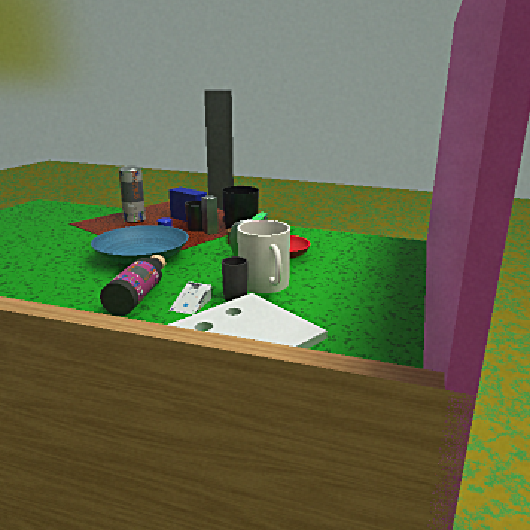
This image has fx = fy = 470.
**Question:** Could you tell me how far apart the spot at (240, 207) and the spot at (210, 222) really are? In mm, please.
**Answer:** Approximately 77 mm.

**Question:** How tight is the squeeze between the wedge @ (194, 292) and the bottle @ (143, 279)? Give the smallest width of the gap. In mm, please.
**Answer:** Approximately 46 mm.

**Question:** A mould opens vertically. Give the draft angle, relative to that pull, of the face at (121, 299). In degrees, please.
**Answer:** Approximately 0 degrees.

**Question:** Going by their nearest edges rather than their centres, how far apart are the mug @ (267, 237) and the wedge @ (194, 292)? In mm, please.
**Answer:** Approximately 61 mm.

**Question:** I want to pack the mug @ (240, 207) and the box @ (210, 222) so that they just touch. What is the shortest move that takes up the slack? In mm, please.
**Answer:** Approximately 22 mm.

